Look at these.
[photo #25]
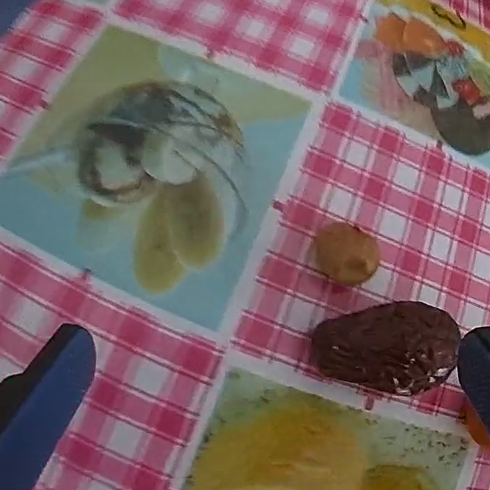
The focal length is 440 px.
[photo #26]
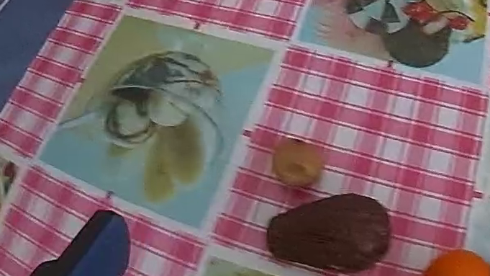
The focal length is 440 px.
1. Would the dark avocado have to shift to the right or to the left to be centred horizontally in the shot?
left
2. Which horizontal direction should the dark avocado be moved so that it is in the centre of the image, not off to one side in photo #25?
left
